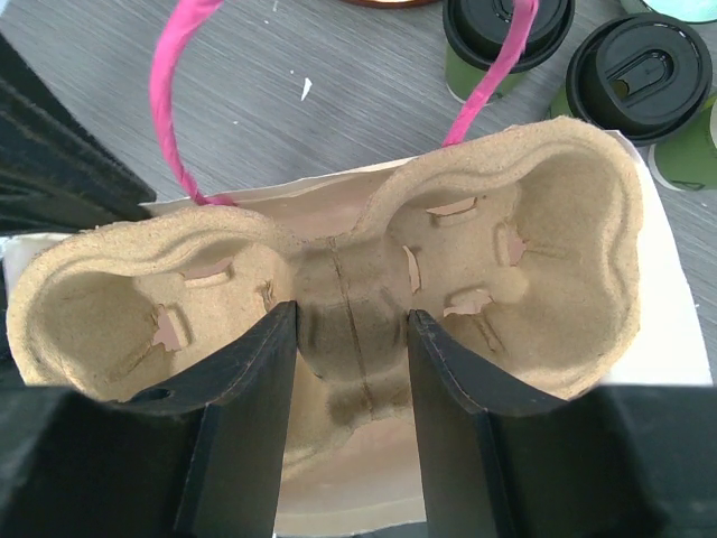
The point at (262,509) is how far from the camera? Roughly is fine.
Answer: Close to 10 cm.
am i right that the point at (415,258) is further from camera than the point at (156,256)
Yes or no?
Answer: yes
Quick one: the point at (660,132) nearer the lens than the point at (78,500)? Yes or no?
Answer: no
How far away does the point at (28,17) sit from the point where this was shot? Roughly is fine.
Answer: The point at (28,17) sits about 44 cm away.
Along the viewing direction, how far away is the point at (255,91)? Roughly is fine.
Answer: Its depth is about 42 cm.
